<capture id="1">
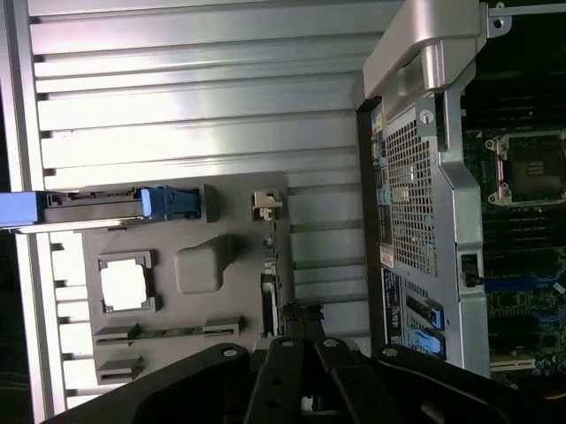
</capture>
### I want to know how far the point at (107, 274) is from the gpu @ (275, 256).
0.183 metres.

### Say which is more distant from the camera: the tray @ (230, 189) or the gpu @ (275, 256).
The tray.

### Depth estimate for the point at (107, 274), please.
0.348 metres.

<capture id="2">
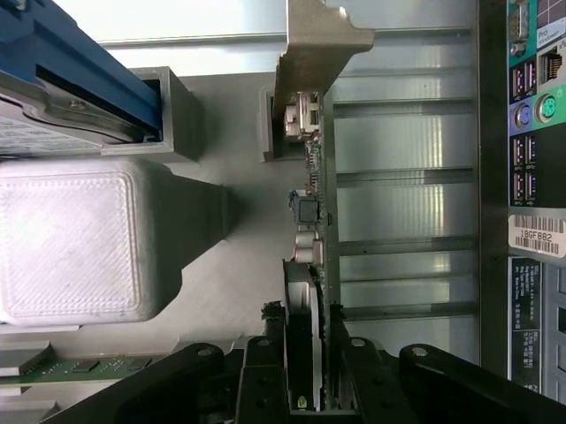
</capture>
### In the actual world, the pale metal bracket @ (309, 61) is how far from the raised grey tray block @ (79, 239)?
0.065 metres.

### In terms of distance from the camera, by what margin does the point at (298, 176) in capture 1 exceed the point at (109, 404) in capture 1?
0.293 metres.

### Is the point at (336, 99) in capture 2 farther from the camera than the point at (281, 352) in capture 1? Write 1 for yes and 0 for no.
1

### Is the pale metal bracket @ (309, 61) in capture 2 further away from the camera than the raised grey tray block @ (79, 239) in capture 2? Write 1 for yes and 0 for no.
1

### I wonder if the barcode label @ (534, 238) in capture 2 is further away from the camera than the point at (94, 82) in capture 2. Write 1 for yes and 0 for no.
1

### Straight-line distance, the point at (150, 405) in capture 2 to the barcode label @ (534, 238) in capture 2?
0.179 metres.

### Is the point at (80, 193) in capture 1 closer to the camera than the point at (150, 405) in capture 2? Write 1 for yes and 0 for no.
0

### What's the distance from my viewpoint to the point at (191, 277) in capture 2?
0.199 metres.

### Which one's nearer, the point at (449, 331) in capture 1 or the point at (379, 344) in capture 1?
The point at (449, 331) in capture 1.

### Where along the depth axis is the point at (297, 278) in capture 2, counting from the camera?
0.130 metres.

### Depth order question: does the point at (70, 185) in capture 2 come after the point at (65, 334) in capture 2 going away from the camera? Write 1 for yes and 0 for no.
0

